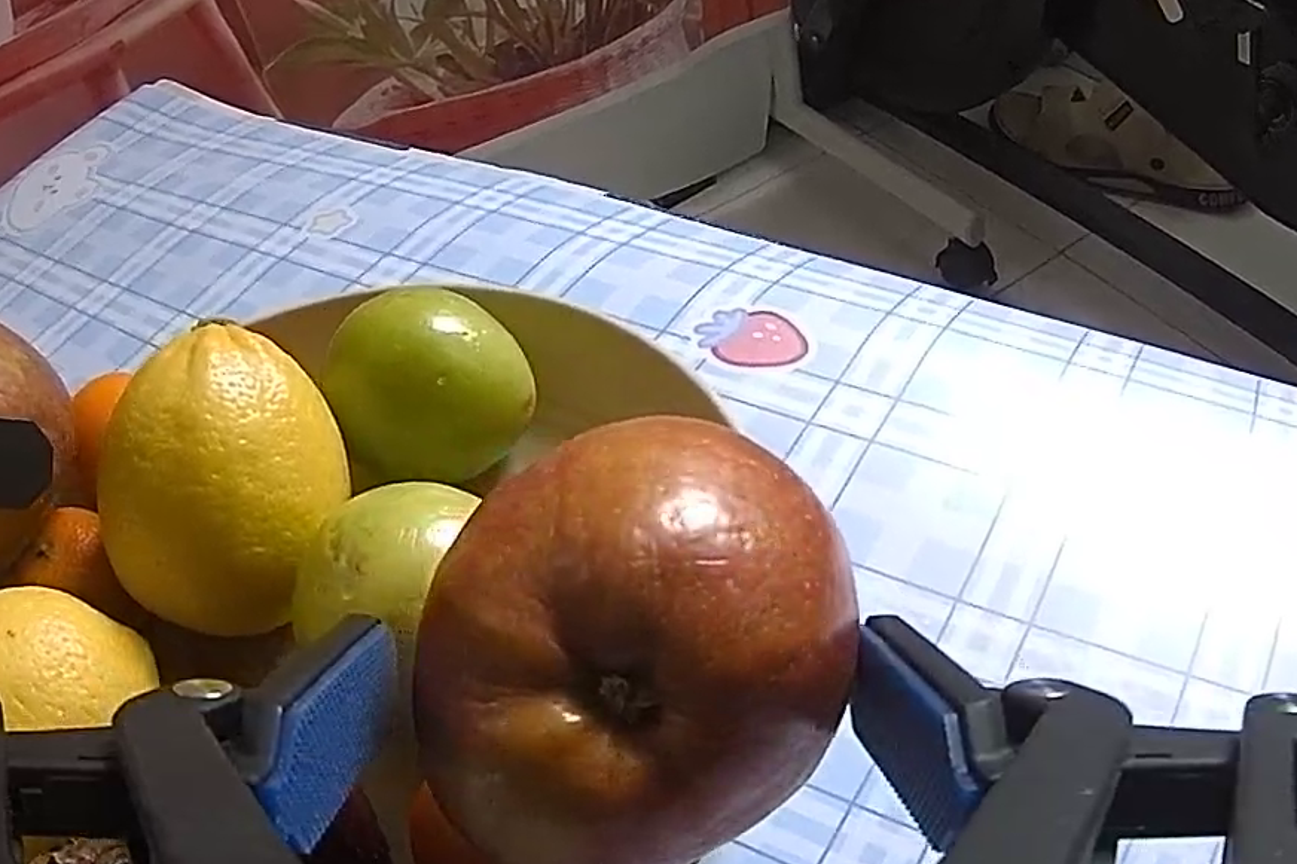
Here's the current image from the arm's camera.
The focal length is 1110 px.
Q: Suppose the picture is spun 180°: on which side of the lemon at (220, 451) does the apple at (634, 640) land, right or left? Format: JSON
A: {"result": "left"}
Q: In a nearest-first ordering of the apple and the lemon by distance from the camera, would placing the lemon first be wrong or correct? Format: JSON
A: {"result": "wrong"}
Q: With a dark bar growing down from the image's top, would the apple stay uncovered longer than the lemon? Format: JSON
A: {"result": "yes"}
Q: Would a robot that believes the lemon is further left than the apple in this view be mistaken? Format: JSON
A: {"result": "no"}
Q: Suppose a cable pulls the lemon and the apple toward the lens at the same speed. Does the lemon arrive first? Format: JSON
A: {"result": "no"}
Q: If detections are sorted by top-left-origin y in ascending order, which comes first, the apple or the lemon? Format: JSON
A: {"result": "the lemon"}
